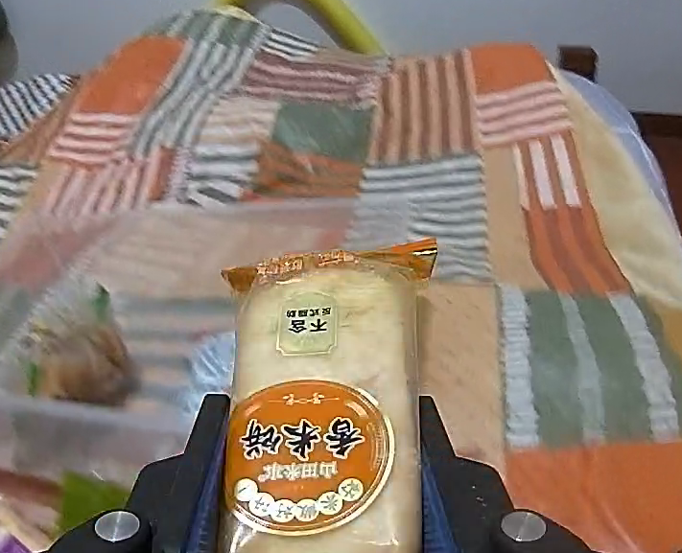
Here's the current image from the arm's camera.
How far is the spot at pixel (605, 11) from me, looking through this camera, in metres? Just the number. 1.401
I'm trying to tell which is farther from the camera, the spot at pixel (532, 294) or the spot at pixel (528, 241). spot at pixel (528, 241)
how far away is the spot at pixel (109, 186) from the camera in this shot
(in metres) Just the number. 0.631
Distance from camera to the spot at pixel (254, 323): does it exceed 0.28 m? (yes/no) no
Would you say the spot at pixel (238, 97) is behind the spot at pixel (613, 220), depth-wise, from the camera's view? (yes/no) yes
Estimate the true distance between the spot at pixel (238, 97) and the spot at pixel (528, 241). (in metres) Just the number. 0.413
